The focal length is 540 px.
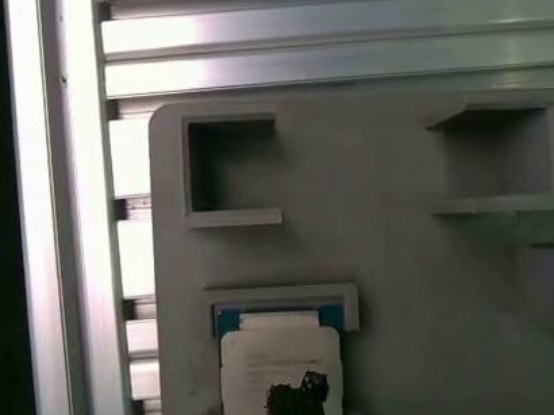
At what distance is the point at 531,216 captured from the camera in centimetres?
21.3

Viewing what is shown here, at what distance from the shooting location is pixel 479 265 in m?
0.21

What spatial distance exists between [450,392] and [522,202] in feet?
0.27

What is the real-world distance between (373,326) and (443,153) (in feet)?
0.24

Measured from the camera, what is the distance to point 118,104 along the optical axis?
0.21 metres

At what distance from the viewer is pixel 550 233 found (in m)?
0.21

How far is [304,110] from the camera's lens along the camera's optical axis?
209mm

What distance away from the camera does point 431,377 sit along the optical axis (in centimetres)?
21.1

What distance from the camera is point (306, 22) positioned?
21.5 cm

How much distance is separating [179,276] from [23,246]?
0.06 m

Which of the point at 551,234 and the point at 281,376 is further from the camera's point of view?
the point at 551,234

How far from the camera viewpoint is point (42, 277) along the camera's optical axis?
8.20 inches

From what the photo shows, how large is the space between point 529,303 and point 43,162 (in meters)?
0.20

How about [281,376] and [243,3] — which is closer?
[281,376]

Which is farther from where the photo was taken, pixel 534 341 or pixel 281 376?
pixel 534 341

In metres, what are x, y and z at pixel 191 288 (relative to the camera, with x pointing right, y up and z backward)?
(-0.033, -0.031, -0.206)

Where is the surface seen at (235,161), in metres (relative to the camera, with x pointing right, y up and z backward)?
(-0.016, 0.018, -0.208)

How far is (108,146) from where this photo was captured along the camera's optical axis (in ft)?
0.69

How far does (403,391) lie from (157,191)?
12.3cm

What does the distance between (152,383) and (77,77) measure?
0.409 ft

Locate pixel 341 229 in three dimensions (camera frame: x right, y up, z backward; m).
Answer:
(0.025, -0.008, -0.209)
